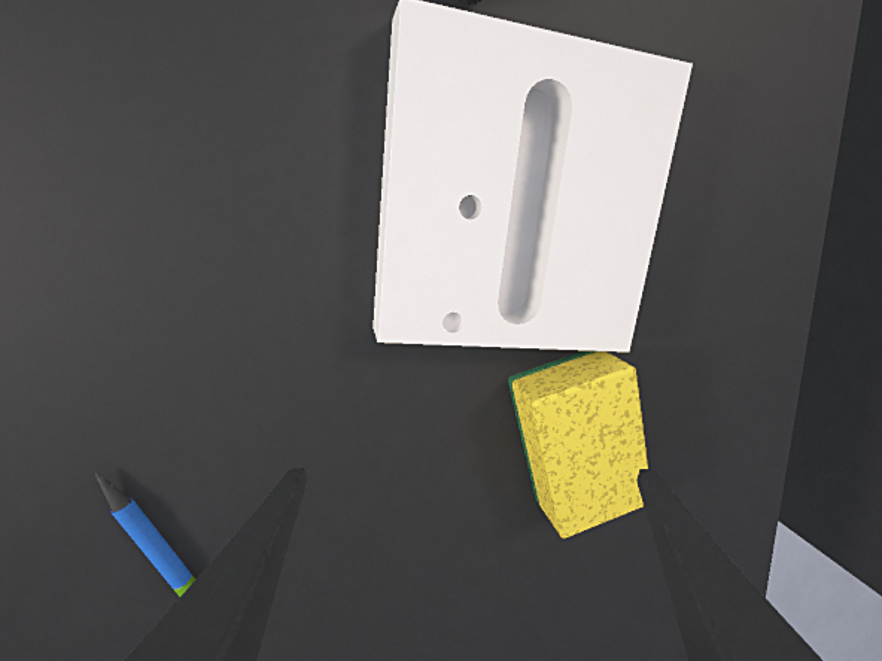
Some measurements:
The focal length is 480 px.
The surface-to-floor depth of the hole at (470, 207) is 9 millimetres.
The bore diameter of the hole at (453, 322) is 11 millimetres.
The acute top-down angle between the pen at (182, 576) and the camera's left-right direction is 69 degrees.
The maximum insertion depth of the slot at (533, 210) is 20 millimetres.
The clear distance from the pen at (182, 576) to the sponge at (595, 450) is 204 millimetres.
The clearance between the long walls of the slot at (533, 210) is 23 millimetres.
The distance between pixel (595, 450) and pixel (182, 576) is 238 millimetres.
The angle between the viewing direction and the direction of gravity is 19 degrees.
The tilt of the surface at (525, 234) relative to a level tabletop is 0 degrees.
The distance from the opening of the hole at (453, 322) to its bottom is 4 millimetres.
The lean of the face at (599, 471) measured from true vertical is 90 degrees.
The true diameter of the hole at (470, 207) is 11 millimetres.
